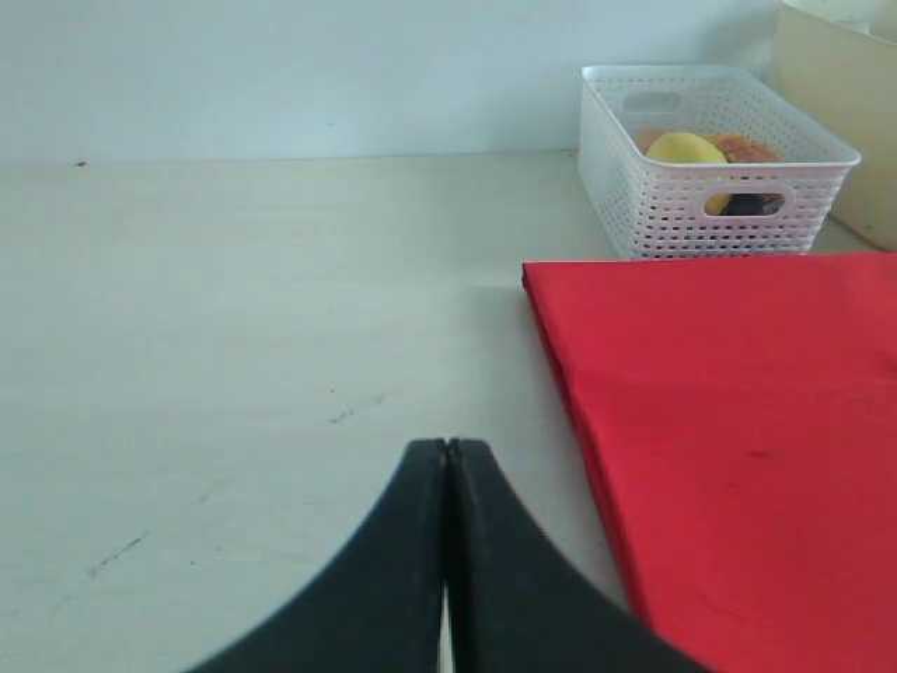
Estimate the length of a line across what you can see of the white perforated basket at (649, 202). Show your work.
True size ~ 22.5 cm
Opposite edges: (579, 162), (857, 162)
Size in pixels = 857 - 579 = 278 px
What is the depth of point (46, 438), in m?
0.365
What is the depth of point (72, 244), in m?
0.526
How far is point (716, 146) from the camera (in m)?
0.500
